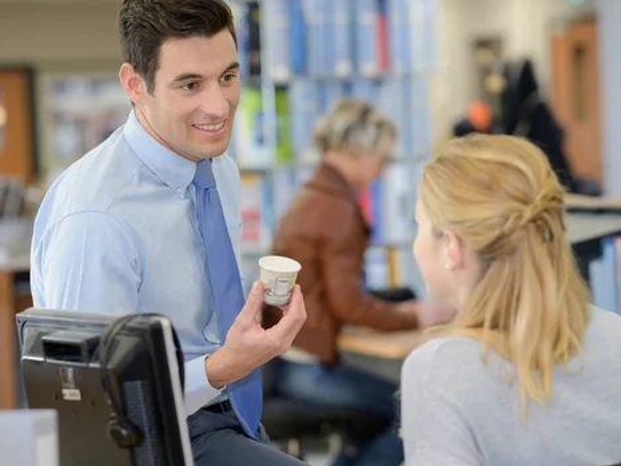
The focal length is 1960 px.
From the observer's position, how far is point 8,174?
77.6 feet

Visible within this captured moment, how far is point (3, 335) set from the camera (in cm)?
1085

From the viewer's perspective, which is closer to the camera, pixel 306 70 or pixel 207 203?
pixel 207 203

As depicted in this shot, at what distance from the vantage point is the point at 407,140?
1011 cm

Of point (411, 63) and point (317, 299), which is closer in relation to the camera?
point (317, 299)

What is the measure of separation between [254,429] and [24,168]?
20404mm

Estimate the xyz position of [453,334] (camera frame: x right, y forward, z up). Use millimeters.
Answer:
(209, 2869, -149)

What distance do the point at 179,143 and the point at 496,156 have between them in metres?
0.70

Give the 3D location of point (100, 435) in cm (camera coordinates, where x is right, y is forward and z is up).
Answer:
(-30, 280, -29)

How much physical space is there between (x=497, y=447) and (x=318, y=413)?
13.4 ft

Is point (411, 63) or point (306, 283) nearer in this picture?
point (306, 283)

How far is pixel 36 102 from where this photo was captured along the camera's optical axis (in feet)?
78.4

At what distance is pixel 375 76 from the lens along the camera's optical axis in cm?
1000

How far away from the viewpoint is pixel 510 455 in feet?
9.13

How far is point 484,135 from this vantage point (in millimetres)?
3083

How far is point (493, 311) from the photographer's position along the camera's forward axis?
2.88 meters

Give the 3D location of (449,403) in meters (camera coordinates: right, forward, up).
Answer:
(0.19, 2.74, -0.24)

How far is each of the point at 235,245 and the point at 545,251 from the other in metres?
0.94

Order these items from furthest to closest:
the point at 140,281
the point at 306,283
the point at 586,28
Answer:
1. the point at 586,28
2. the point at 306,283
3. the point at 140,281

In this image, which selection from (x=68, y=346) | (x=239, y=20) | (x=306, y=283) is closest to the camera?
(x=68, y=346)

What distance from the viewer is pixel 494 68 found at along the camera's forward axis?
772 inches

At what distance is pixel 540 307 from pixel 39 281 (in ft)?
3.52

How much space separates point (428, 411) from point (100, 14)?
21.4m
